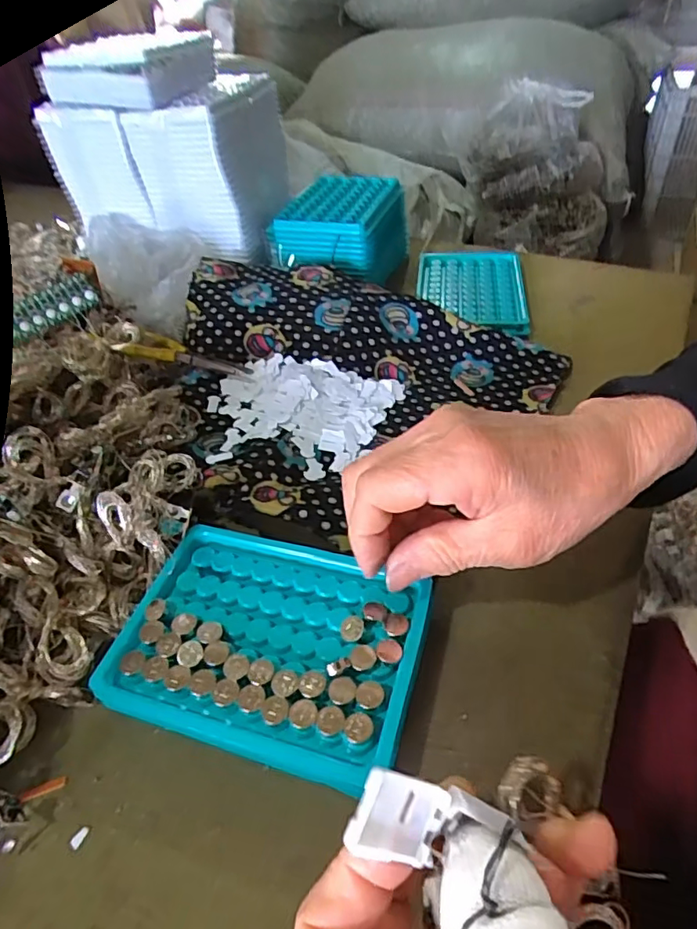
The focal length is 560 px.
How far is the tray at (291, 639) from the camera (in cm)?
25.8
